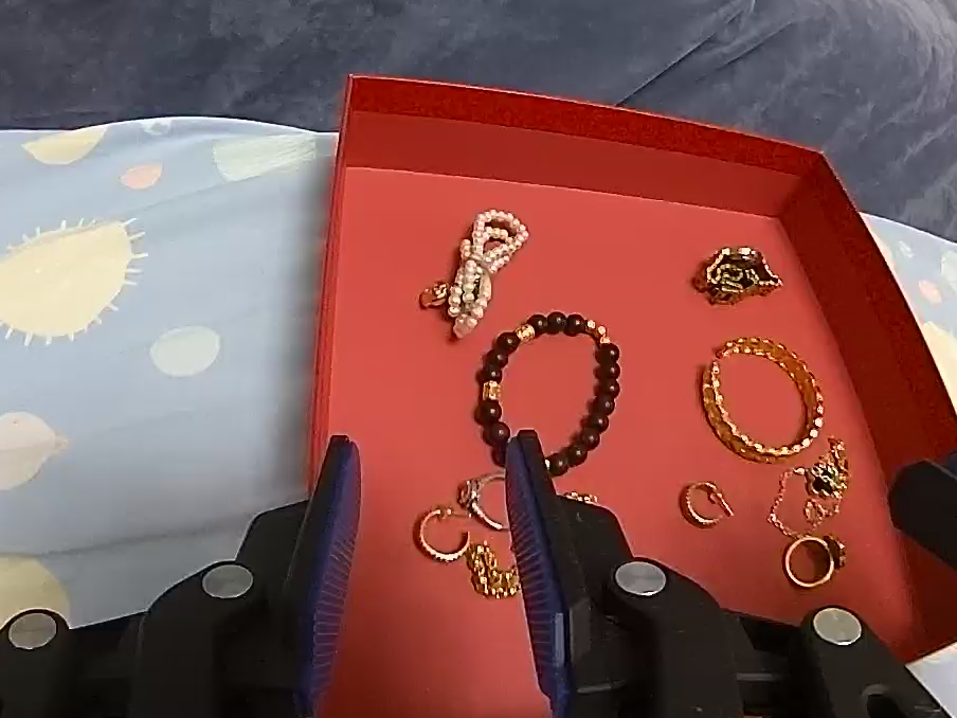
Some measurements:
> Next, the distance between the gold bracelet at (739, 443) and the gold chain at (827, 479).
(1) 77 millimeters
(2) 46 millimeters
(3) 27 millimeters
(2) 46 millimeters
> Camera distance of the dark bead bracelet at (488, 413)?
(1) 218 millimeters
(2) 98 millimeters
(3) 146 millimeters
(1) 218 millimeters
